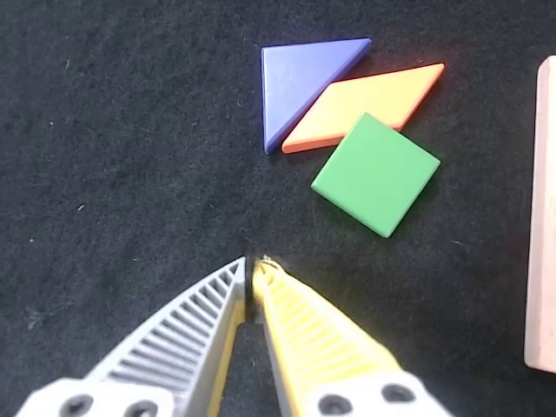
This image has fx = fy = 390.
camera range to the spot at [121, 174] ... 17 centimeters
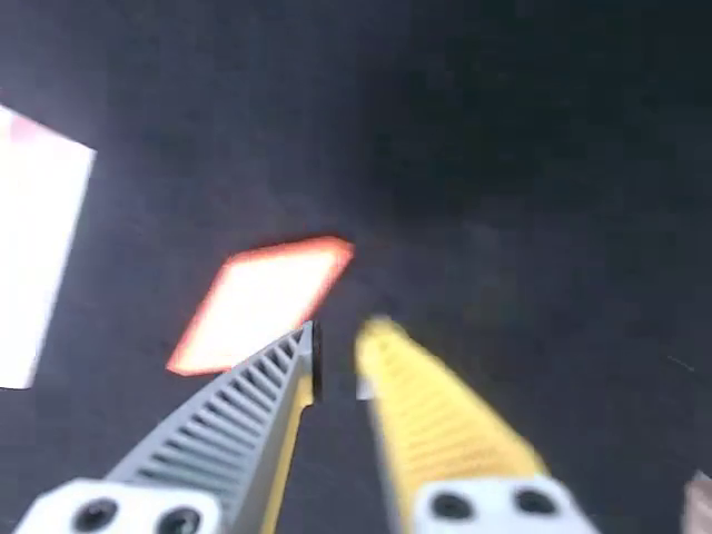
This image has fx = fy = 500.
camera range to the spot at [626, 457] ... 19 centimeters
